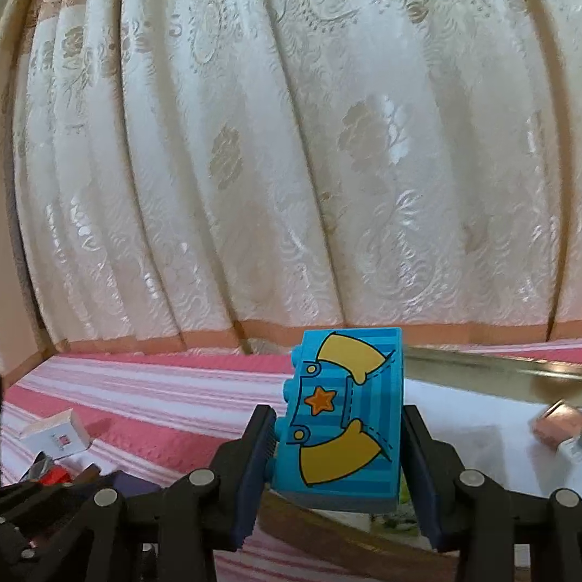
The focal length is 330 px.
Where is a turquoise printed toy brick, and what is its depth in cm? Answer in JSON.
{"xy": [337, 451], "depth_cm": 9.6}
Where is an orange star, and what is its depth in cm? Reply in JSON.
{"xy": [322, 400], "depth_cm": 10.8}
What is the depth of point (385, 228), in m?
0.358
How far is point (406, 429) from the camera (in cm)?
9.9
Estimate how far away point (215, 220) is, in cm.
41.7
